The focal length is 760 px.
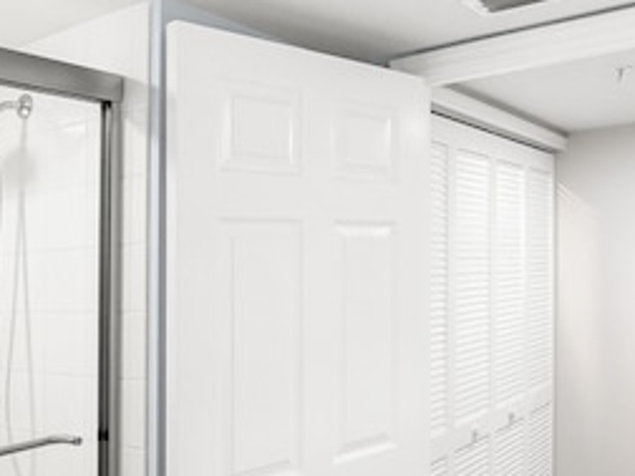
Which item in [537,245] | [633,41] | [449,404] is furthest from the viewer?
[537,245]

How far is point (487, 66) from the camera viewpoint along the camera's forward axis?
238 cm

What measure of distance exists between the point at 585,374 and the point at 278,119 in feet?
8.55

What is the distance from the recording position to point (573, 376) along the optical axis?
3.91m

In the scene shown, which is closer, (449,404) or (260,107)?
(260,107)

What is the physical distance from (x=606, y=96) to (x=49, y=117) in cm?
218

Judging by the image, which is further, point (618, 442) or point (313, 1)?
point (618, 442)

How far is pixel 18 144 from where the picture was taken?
184 centimetres

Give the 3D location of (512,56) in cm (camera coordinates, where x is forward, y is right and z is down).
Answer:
(232, 58, -53)

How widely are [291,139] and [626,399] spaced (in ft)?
8.52

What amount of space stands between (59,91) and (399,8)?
92 centimetres

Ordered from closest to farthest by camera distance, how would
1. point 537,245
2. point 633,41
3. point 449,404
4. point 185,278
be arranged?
1. point 185,278
2. point 633,41
3. point 449,404
4. point 537,245

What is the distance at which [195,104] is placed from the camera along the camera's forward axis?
5.90ft

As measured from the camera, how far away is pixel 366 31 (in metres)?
2.30

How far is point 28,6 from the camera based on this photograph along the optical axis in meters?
2.02

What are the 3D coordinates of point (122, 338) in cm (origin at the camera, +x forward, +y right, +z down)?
(194, -51, 26)

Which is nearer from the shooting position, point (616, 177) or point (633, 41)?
point (633, 41)

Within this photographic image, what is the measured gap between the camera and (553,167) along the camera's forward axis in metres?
3.95

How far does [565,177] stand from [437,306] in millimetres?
1527

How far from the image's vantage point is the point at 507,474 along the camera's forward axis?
3.35 meters

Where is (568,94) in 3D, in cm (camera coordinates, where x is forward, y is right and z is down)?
(302, 97, -55)

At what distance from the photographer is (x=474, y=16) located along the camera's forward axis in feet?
7.10

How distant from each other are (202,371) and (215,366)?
4cm
